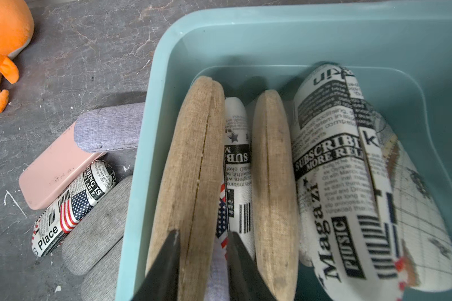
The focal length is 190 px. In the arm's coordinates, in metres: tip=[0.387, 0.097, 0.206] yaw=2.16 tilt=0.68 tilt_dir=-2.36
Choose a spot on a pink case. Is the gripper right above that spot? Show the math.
Pink case: at (46, 177)
Going straight down, the gripper lands at: (208, 237)
Gap right in the image ~ -0.289 m
Gap up in the image ~ 0.023 m
Image right, in the arm's axes = (cos(yaw), sin(yaw)) = (cos(2.16), sin(2.16)) = (-0.556, 0.831)
Image up, in the arm's axes = (-sin(yaw), cos(yaw)) = (-0.831, -0.556)
Move = gap right * image right + gap up * image up = -0.289 * (-0.556, 0.831) + 0.023 * (-0.831, -0.556) = (0.142, -0.253) m
Goal = tip + move = (0.387, 0.097) + (0.142, -0.253) = (0.529, -0.156) m
Distance to move = sqrt(0.142**2 + (-0.253)**2) = 0.290 m
Lined up (within 0.02 m)? 0.290 >= 0.02, so no
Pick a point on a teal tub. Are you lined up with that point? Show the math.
Teal tub: at (413, 47)
Going straight down, the gripper lands at: (208, 237)
Gap right in the image ~ 0.142 m
Gap up in the image ~ 0.113 m
Image right, in the arm's axes = (cos(yaw), sin(yaw)) = (cos(2.16), sin(2.16)) = (-0.556, 0.831)
Image up, in the arm's axes = (-sin(yaw), cos(yaw)) = (-0.831, -0.556)
Move = gap right * image right + gap up * image up = 0.142 * (-0.556, 0.831) + 0.113 * (-0.831, -0.556) = (-0.173, 0.055) m
Goal = tip + move = (0.387, 0.097) + (-0.173, 0.055) = (0.214, 0.152) m
Distance to move = sqrt((-0.173)**2 + 0.055**2) = 0.182 m
Lined up (within 0.02 m)? 0.182 >= 0.02, so no
